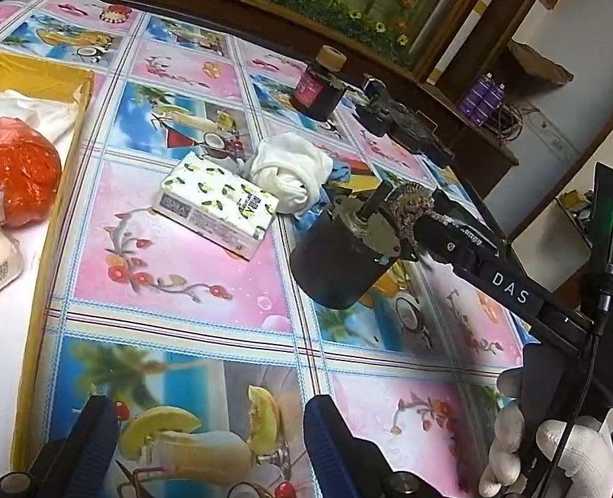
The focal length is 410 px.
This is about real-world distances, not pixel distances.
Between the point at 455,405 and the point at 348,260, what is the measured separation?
0.478 ft

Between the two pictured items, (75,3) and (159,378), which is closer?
(159,378)

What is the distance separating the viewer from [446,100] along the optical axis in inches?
61.12

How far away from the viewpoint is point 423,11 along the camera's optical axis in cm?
134.6

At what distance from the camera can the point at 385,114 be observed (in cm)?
59.1

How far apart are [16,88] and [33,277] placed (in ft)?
0.571

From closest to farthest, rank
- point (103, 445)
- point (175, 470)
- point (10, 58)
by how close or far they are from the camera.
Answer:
point (103, 445) < point (175, 470) < point (10, 58)

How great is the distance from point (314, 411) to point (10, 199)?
0.552 feet

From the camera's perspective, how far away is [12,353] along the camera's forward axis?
0.136m

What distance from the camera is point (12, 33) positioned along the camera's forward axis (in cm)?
31.1

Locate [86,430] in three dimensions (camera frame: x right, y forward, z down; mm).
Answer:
(-53, 82, 45)

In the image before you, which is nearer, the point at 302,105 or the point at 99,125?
the point at 99,125

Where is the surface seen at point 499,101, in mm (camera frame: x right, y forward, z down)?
(804, 1434, -597)

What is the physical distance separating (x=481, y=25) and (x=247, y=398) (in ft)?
5.975

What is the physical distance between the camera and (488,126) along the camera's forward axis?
1.591 meters

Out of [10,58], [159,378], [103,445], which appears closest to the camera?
[103,445]

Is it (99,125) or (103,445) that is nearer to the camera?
(103,445)

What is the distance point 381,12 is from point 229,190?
1.420m

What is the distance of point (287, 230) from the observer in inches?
12.01

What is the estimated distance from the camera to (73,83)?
249 mm

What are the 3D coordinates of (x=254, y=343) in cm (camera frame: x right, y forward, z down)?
(-2.8, 21.8, 5.2)

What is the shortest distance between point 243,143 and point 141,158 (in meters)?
0.110

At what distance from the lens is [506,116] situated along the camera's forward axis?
1591mm
